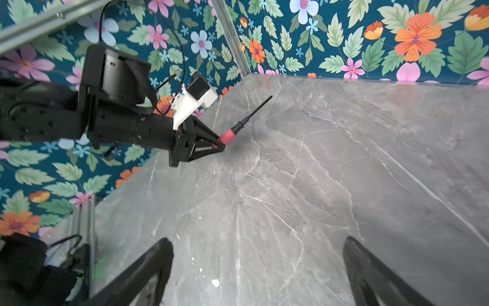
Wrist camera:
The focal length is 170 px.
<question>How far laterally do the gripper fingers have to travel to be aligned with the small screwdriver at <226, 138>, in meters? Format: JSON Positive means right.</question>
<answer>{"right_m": -0.054}</answer>
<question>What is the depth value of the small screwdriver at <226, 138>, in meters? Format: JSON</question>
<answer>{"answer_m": 0.358}</answer>
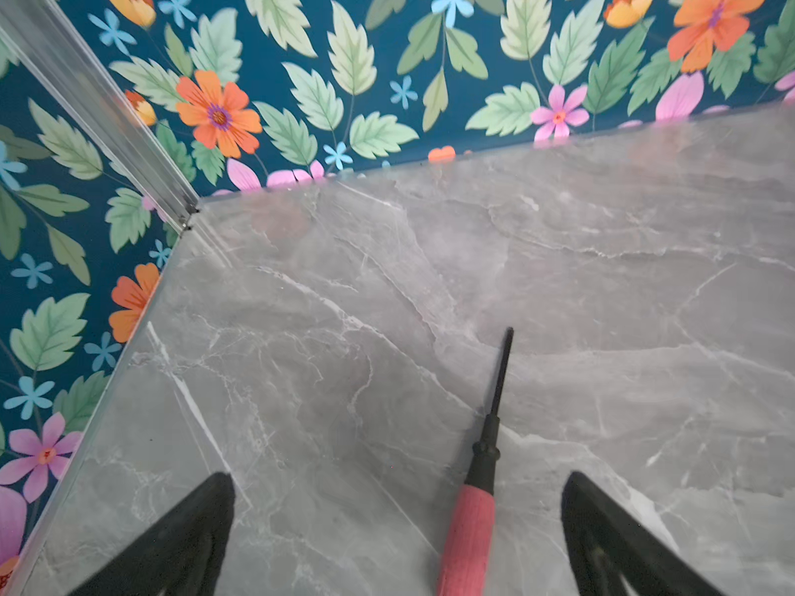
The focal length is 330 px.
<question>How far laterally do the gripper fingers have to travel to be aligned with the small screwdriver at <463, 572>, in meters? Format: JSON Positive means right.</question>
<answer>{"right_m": 0.032}</answer>
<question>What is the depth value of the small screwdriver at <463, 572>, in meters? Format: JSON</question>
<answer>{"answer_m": 0.167}</answer>
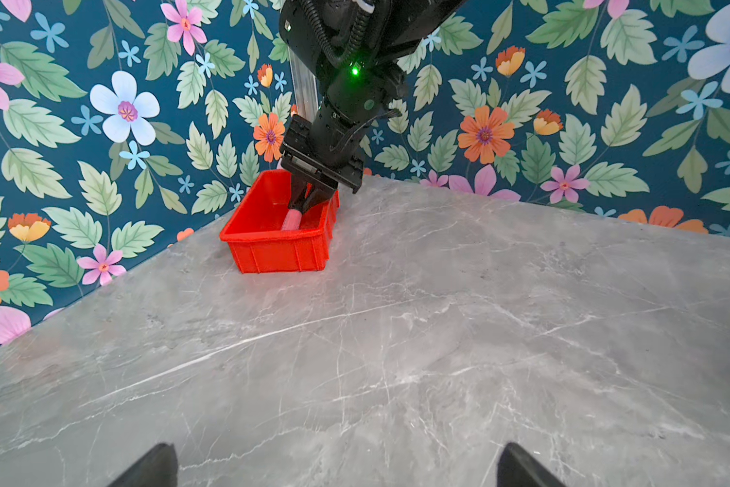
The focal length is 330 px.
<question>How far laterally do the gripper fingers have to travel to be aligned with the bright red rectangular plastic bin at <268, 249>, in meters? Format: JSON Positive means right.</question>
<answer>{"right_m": -0.088}</answer>
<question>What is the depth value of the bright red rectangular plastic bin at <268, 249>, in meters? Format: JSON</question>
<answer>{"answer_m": 0.413}</answer>
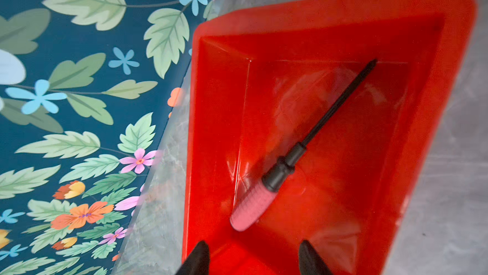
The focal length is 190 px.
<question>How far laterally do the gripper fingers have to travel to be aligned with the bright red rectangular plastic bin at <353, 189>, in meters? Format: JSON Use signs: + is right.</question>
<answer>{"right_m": 0.072}</answer>
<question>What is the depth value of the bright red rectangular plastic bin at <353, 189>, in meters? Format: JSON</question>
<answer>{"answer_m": 0.129}</answer>
